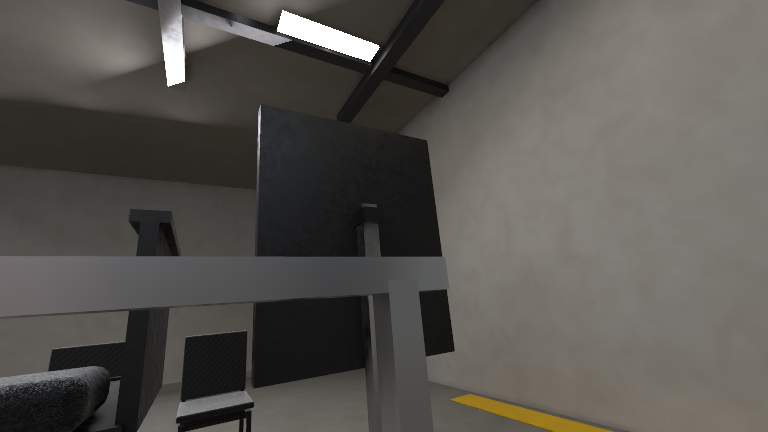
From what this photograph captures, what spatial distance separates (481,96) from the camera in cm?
399.3

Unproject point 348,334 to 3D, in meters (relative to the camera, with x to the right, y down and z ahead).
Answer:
(-0.161, 0.536, 1.456)

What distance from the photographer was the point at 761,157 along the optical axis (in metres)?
1.940

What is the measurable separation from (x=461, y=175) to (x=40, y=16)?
183.82 inches

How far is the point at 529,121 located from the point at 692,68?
4.226 feet

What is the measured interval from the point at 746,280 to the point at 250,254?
754.6 cm

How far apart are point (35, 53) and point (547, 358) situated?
617.8 centimetres

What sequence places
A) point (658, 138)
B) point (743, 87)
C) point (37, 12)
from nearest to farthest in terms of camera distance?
point (743, 87) < point (658, 138) < point (37, 12)

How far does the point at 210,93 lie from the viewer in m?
4.329

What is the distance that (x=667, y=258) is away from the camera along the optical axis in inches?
90.58

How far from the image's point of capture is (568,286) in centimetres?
290.5

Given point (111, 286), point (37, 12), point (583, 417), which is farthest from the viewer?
point (37, 12)

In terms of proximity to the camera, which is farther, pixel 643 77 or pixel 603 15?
pixel 603 15

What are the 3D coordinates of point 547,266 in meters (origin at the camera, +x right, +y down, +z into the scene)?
(1.571, 0.485, 3.092)

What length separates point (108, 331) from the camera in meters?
5.822

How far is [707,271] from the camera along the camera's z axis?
2115 mm

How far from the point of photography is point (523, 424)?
8.972 ft

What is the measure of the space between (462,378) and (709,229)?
291.5 centimetres

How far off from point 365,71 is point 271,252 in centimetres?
329.8

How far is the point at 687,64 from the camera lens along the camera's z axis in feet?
7.452

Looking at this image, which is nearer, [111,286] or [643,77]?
[111,286]

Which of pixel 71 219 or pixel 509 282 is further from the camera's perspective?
pixel 71 219

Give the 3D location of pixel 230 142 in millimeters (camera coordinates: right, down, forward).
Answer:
(-2657, -1272, 5569)
